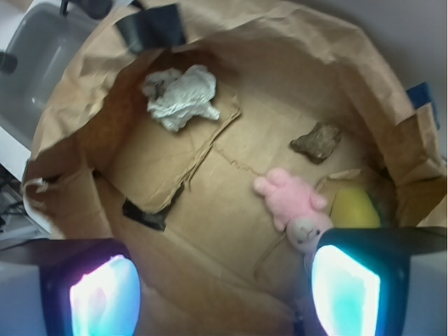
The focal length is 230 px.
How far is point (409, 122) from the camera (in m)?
0.115
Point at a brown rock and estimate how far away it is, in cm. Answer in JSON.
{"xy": [316, 141], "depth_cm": 19.1}
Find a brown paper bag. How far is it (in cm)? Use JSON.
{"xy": [85, 203], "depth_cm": 16.2}
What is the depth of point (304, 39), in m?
0.132
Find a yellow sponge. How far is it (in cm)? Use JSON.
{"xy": [354, 208], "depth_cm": 18.1}
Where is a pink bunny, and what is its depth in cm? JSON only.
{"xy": [293, 204], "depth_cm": 18.5}
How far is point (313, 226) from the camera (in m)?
0.174
